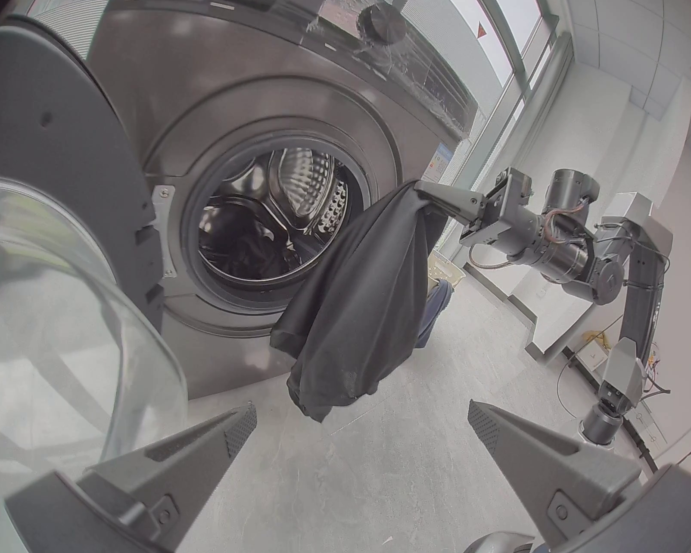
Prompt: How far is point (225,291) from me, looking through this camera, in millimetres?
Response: 353 millimetres.

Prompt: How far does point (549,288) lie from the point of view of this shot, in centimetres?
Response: 179.3 centimetres.

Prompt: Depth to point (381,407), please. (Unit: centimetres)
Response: 66.5 centimetres.

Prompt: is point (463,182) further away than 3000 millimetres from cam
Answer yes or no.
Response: No.

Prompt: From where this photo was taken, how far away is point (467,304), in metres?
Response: 1.649 metres.

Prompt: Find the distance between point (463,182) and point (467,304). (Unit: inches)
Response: 44.4 inches.

